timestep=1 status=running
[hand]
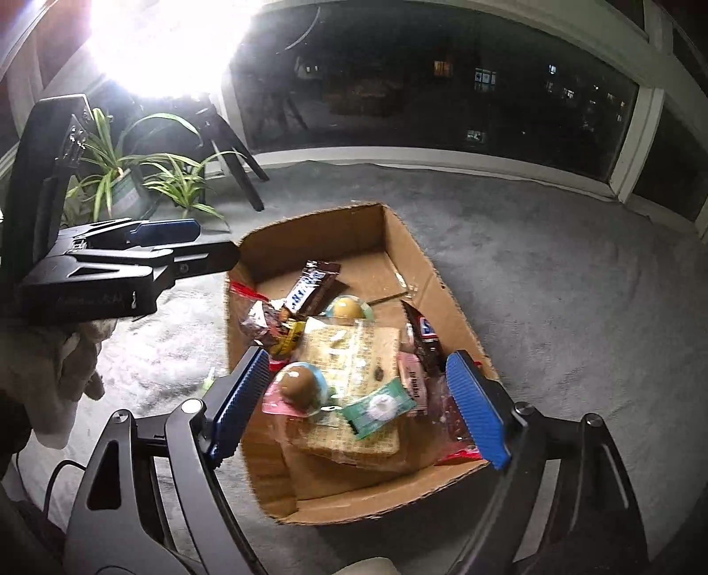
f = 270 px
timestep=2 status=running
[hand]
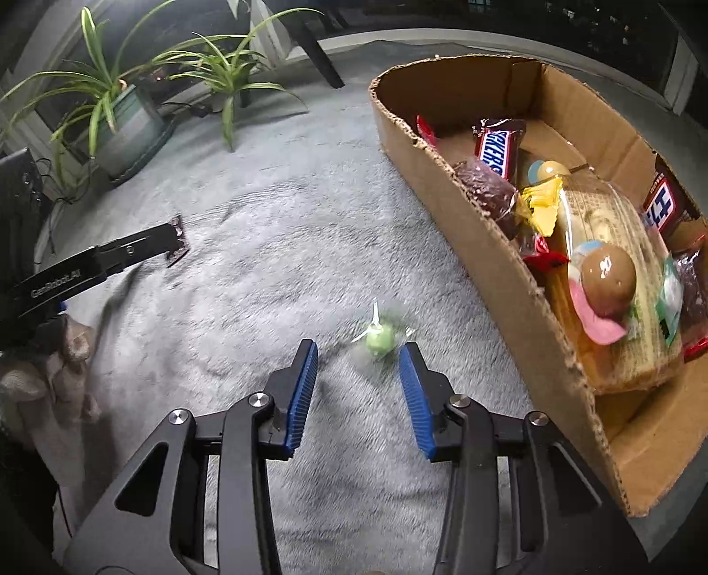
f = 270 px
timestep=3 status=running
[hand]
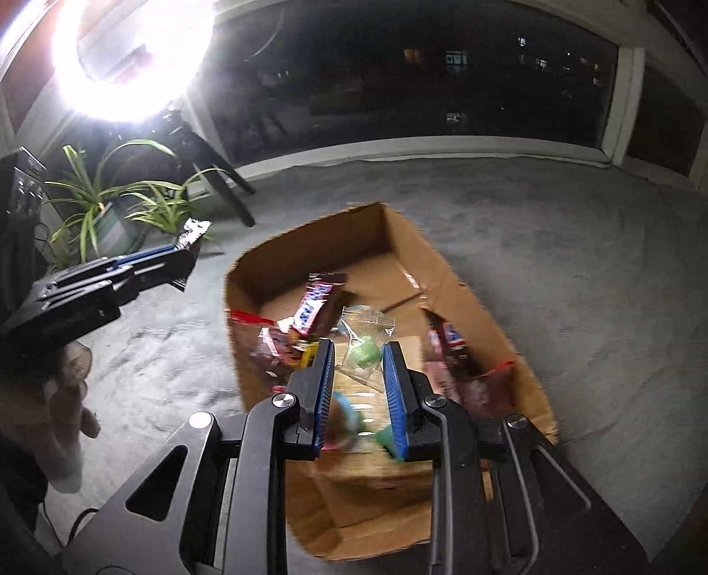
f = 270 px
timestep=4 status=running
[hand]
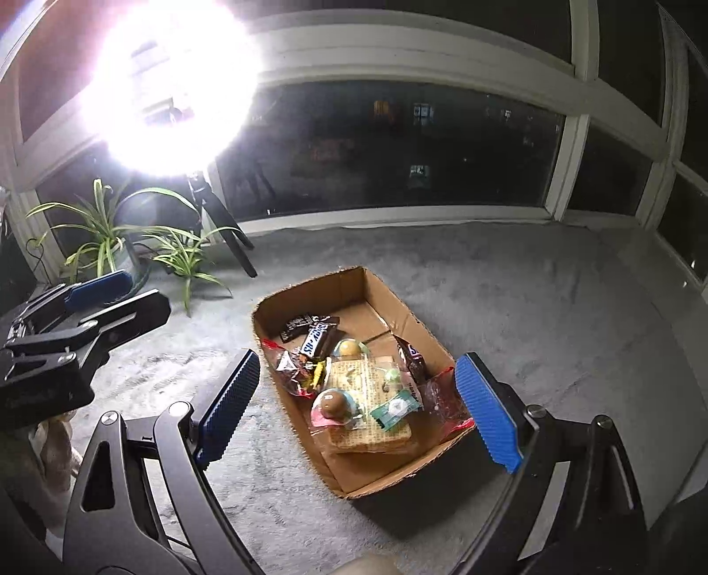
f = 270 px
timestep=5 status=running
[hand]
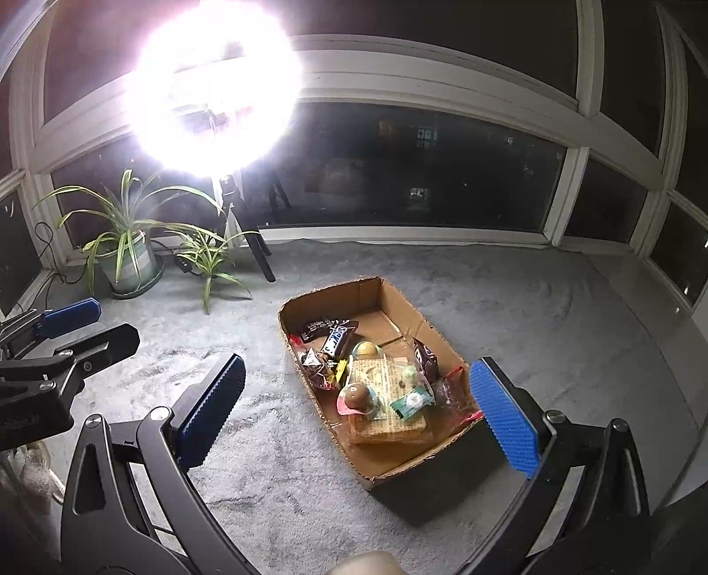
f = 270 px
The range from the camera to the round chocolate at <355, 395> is 26.2 centimetres.
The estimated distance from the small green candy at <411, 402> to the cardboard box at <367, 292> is 19.6 centimetres.
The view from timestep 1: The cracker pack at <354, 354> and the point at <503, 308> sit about 17.1 centimetres from each other.
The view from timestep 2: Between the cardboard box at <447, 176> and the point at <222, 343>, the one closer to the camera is the cardboard box at <447, 176>.
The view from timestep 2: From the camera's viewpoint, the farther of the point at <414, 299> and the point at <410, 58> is the point at <410, 58>.
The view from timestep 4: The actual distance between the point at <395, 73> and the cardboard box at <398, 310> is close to 39.9 centimetres.
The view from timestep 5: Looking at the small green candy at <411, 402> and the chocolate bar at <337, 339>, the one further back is the chocolate bar.
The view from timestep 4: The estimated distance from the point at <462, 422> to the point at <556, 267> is 43.5 centimetres.
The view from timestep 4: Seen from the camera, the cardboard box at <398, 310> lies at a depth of 33.7 centimetres.
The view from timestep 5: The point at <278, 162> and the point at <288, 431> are 50.0 centimetres apart.
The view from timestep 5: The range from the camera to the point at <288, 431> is 27.8 centimetres.
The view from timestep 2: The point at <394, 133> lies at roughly 12.4 centimetres from the camera.
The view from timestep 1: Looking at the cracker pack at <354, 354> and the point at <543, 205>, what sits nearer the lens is the cracker pack at <354, 354>.
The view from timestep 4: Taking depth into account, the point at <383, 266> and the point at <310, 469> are 34.5 centimetres apart.
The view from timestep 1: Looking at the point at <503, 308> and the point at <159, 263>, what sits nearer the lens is the point at <159, 263>.
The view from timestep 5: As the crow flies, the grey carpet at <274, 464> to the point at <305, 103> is 58.7 centimetres.
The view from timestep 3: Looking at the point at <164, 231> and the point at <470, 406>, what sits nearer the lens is the point at <470, 406>.
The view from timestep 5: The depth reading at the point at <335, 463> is 25.0 centimetres.
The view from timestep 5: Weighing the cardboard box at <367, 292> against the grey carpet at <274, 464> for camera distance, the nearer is the grey carpet.
